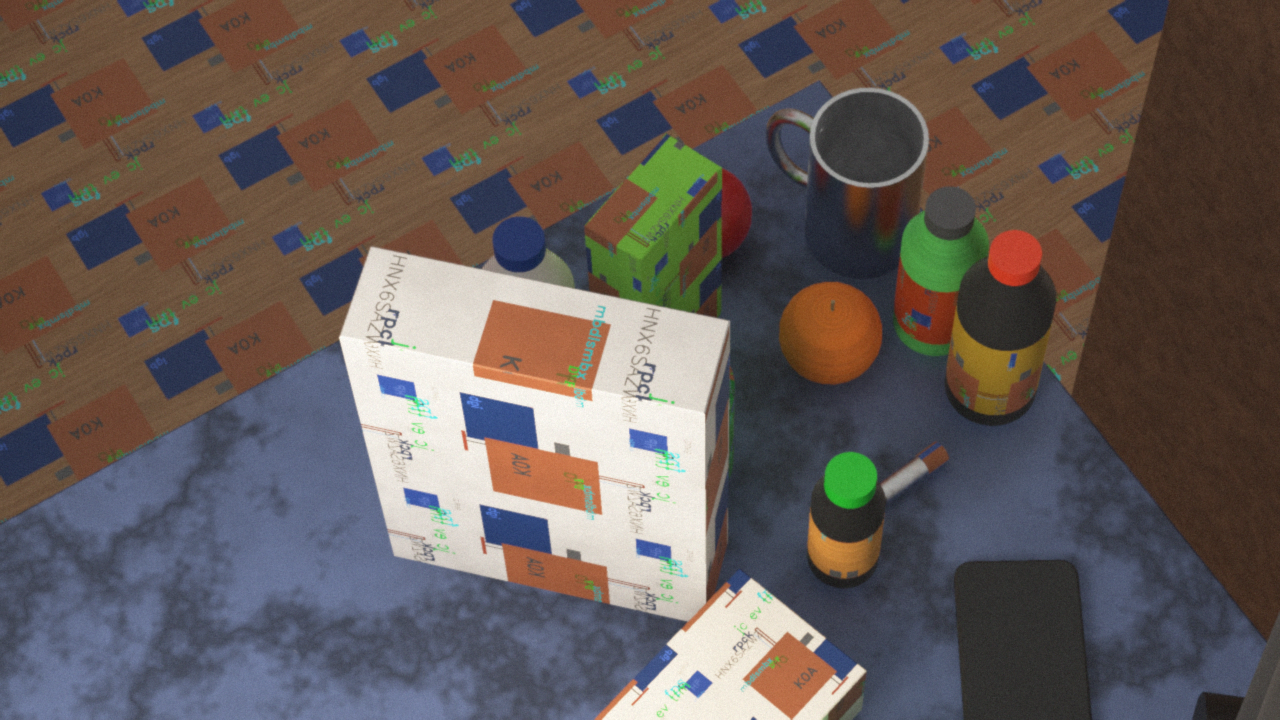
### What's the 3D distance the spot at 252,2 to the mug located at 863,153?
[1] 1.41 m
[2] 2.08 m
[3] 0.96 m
[1]

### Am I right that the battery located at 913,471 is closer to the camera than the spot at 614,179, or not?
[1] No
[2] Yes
[2]

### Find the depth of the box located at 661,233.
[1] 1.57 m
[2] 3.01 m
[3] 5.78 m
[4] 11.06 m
[1]

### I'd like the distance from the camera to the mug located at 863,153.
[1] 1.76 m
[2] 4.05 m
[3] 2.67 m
[1]

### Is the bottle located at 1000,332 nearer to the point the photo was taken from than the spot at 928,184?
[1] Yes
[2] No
[1]

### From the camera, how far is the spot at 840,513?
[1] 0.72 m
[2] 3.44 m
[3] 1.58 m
[3]

